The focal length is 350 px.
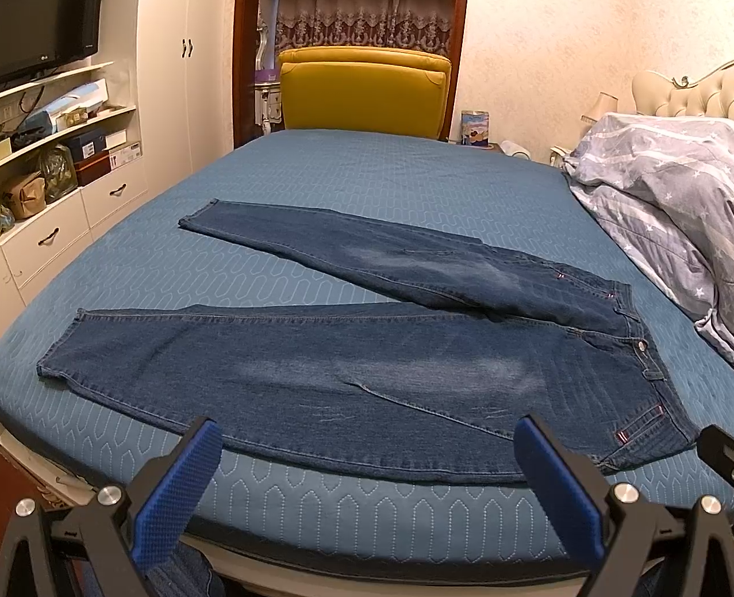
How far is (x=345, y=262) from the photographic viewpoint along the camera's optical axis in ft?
1.821

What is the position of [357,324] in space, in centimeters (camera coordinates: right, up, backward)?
(-1.2, -3.4, -45.6)

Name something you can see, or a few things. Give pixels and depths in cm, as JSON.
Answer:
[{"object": "bed", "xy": [399, 190], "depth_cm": 90.6}, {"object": "jeans", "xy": [371, 368], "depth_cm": 39.5}]

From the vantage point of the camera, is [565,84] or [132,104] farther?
[565,84]

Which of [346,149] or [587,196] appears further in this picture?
[346,149]

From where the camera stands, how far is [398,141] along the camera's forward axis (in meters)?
1.447

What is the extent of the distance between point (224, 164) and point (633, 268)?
1.258 m

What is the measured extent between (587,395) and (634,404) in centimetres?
7.5

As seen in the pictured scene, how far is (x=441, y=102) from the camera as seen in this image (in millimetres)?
1531

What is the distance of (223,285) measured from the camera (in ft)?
1.693

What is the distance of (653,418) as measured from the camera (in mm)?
307

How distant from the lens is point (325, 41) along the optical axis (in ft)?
10.944

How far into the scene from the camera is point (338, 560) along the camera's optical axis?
243mm

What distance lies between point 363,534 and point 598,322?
414mm

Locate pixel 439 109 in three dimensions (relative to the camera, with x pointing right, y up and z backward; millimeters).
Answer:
(361, 951, -1568)

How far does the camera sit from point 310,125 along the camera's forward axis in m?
1.680

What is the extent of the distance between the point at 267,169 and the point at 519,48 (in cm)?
195.4

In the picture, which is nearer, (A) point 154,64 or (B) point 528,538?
(B) point 528,538
